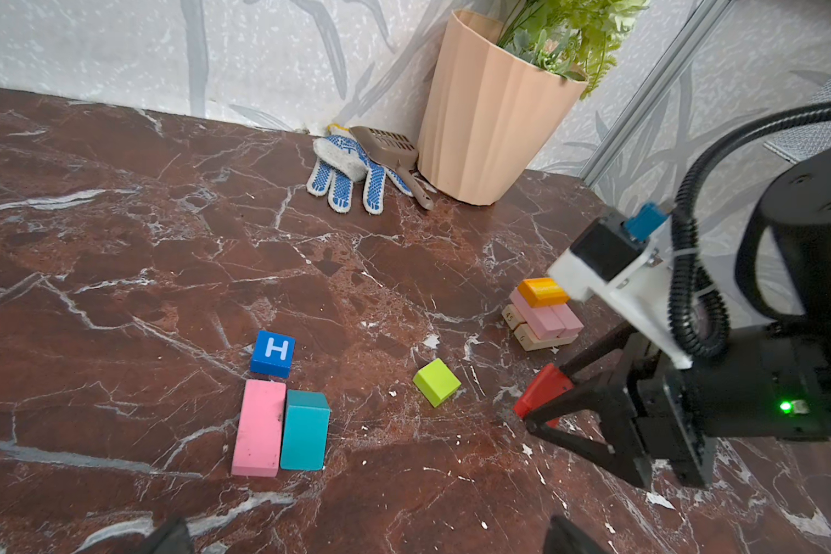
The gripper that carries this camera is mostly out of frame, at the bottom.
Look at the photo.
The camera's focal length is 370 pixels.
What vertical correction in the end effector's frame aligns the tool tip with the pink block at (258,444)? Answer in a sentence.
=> It's 8.9 centimetres down.
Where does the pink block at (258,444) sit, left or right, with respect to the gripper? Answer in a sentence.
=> The answer is left.
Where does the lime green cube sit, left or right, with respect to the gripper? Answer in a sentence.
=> The answer is right.
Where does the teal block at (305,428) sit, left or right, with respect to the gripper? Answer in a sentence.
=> The answer is left.
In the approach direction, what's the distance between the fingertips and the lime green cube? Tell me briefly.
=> Close to 20.5 centimetres.
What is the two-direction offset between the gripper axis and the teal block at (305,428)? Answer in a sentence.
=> It's 4.1 centimetres left and 8.8 centimetres down.
